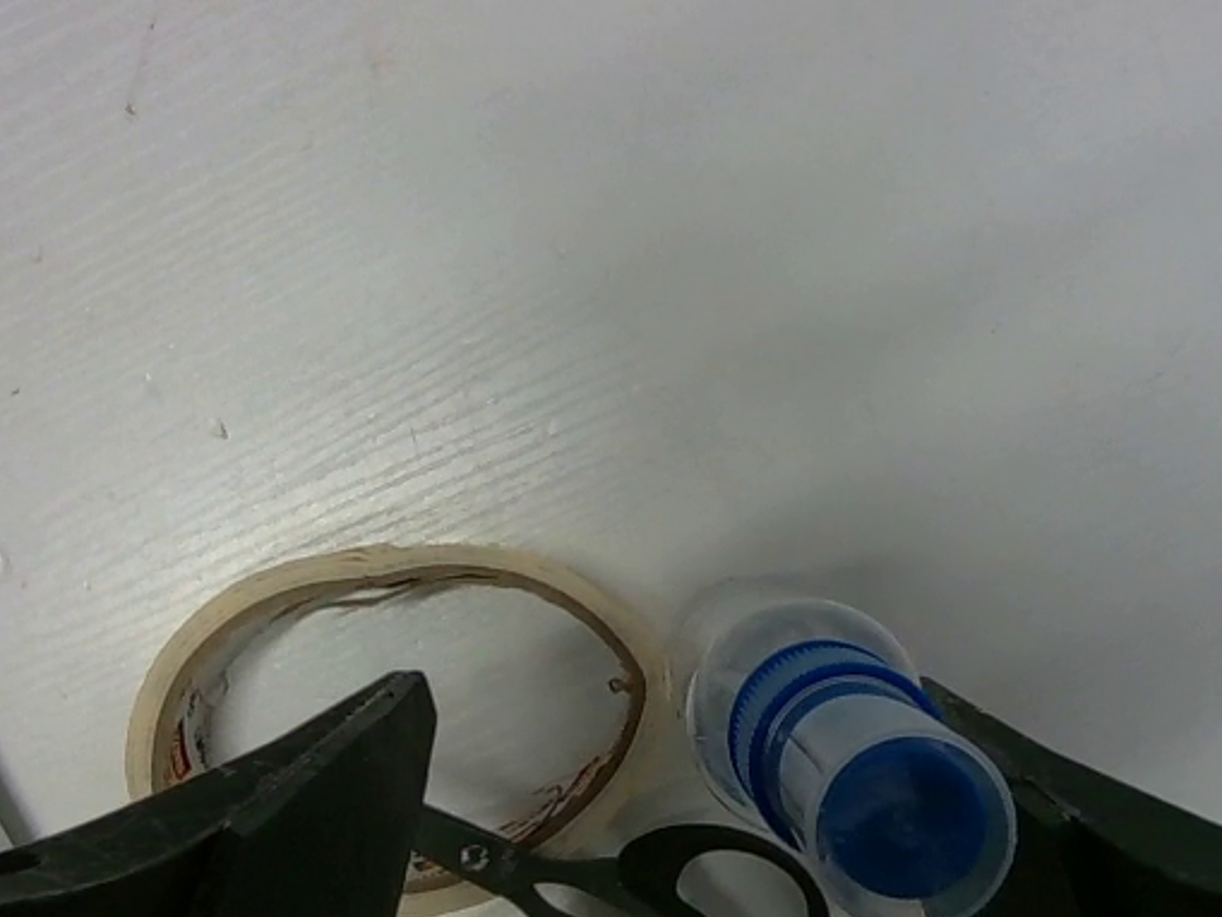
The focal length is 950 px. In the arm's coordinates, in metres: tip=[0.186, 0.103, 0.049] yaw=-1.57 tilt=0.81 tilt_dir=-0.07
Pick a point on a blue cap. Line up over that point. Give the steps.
Blue cap: at (855, 776)
Where the gripper would land: (644, 663)
Offset right in the picture ≈ 0.014 m
Offset up in the picture ≈ 0.006 m (measured parallel to the ground, though from here the point appears below the landing spot)
Picture right, in the arm's axes = (cos(yaw), sin(yaw)) = (cos(-1.57), sin(-1.57)) = (0.001, -1.000)
Picture up, in the arm's axes = (-sin(yaw), cos(yaw)) = (1.000, 0.001)
Move = offset right × picture right + offset up × picture up = 0.014 × (0.001, -1.000) + 0.006 × (1.000, 0.001) = (0.006, -0.014) m
Goal = tip + move = (0.186, 0.103) + (0.006, -0.014) = (0.192, 0.089) m
Distance to move = √(0.006² + (-0.014)²) = 0.015 m
Already lined up (within 0.02 m)? 0.015 < 0.02, so yes
